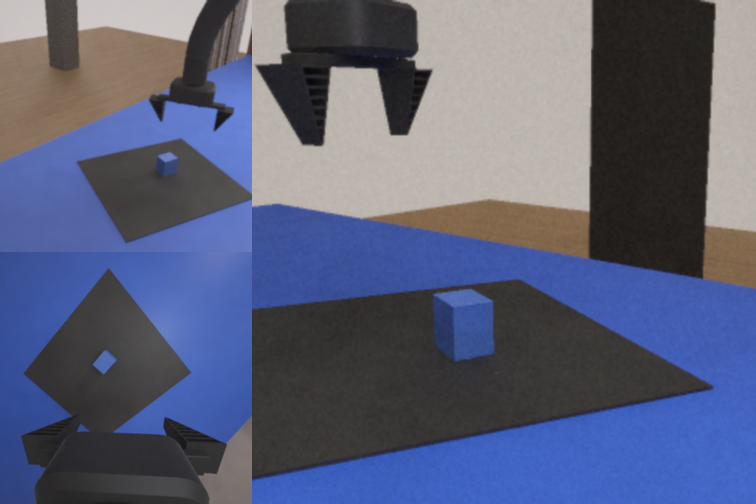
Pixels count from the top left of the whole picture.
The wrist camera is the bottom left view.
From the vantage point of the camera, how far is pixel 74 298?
223mm

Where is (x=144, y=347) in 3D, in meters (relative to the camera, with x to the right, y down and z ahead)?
(0.038, -0.061, 0.245)

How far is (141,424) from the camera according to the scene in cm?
29.4

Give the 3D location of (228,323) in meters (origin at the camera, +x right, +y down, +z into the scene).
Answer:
(0.196, -0.103, 0.240)

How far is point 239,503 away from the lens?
341mm

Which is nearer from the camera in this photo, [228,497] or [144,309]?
[144,309]

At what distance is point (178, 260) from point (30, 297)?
11.04 inches

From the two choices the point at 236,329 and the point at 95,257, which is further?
the point at 236,329

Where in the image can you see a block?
[104, 362]

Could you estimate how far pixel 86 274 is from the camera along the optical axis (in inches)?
8.43

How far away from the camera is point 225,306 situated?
232 mm

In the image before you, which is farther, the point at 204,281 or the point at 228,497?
the point at 228,497

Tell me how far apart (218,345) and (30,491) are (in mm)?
699

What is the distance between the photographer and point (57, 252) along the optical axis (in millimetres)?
205

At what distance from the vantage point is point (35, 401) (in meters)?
0.275

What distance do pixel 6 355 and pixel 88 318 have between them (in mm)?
211

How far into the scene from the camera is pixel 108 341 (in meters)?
0.241

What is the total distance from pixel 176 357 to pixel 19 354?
34.5 cm
